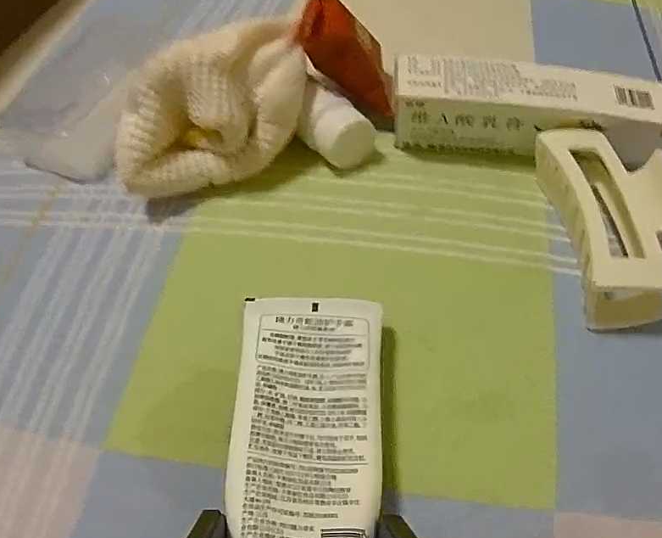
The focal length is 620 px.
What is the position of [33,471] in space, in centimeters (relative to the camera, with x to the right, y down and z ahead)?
(-10.0, 6.5, 18.8)

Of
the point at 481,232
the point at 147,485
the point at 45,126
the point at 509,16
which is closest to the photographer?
the point at 147,485

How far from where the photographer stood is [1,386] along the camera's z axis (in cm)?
21.0

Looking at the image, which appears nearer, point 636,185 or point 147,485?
point 147,485

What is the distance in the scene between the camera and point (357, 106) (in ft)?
0.966

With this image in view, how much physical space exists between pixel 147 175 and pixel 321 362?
0.408 ft

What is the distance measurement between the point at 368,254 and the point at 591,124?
0.113 metres

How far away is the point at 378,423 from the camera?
0.508ft

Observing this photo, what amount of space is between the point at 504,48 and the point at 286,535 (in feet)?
0.959

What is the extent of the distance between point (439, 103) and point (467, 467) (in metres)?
0.145

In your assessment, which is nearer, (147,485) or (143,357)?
(147,485)

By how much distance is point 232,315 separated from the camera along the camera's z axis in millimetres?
226

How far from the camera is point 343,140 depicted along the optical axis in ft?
0.860

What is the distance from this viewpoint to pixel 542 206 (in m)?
0.257

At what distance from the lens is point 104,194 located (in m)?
0.271

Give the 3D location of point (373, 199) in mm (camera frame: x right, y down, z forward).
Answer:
(17, -29, 261)

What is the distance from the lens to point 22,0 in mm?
368

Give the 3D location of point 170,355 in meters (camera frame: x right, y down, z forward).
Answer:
(-0.056, 0.030, 0.216)

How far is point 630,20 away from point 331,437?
353 mm

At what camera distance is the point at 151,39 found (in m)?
0.353

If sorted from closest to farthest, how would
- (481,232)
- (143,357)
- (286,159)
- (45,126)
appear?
(143,357) → (481,232) → (286,159) → (45,126)

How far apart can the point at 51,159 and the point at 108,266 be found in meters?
0.087

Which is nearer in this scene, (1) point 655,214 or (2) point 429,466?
(2) point 429,466
